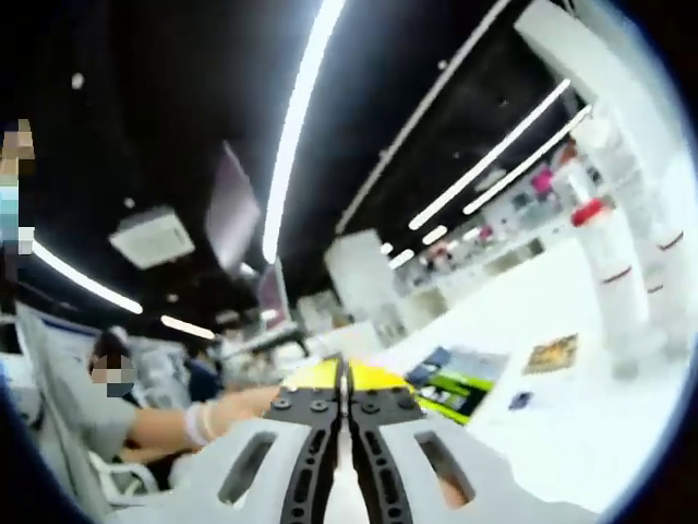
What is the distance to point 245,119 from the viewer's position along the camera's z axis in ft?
5.772

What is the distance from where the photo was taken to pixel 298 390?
3.12 inches

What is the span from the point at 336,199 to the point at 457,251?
307.9 centimetres

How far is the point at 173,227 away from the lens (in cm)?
213.9

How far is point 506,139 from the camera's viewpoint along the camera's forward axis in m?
3.241

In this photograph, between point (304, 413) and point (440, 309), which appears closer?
point (304, 413)

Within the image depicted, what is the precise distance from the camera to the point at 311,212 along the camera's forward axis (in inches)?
155.55

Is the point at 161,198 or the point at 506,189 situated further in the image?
the point at 506,189

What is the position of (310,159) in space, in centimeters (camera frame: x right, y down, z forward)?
(-46.9, -131.9, 279.5)

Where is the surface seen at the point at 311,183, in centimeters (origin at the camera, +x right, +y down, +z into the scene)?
(-51.3, -113.6, 325.0)

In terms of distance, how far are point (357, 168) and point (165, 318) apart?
511.6cm

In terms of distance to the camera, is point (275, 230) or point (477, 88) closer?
point (477, 88)

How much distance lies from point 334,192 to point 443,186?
2525 millimetres

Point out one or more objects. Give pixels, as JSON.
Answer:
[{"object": "small card", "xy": [552, 353]}, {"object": "seated person", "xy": [120, 409]}]

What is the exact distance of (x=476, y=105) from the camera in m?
2.405

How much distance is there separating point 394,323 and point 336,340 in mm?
2190

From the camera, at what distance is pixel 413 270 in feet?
16.995

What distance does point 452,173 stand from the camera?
4.159 metres
